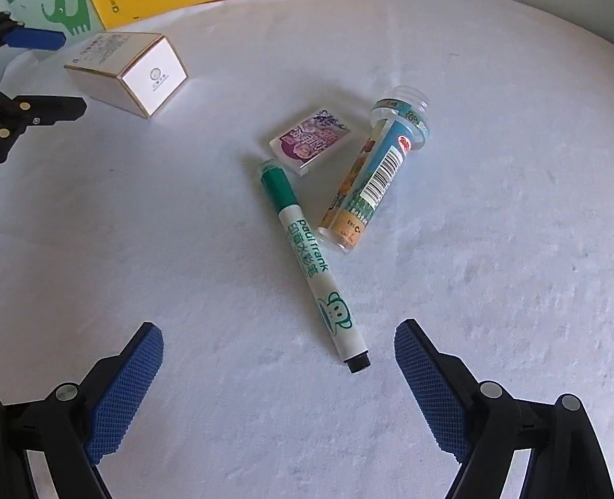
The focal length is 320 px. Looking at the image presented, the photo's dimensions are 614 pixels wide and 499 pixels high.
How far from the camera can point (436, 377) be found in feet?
0.27

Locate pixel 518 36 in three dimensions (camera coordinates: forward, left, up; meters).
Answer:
(0.196, -0.199, 0.190)

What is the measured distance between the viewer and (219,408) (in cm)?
13.6

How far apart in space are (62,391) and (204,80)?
224 mm

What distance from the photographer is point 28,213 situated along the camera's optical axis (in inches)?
7.74

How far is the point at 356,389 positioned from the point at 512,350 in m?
0.08

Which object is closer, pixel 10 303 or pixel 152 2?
pixel 10 303

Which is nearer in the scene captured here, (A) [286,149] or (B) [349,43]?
(A) [286,149]

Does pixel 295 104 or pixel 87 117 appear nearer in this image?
pixel 295 104

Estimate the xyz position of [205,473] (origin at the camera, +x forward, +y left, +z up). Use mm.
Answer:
(125, 47, -112)

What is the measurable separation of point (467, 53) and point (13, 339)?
0.41 metres

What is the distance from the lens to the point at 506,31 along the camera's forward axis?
0.654 ft

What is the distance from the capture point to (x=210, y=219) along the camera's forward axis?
0.17 meters

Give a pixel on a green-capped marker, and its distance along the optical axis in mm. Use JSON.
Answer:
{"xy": [316, 265], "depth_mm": 144}

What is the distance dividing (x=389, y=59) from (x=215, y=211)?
16.0 cm

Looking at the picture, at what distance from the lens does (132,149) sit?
0.646 feet

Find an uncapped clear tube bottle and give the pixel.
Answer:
(378, 172)

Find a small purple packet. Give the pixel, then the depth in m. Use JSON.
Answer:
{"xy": [310, 138], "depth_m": 0.171}

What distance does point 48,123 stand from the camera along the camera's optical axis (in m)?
0.14

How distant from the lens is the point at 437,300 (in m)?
0.14
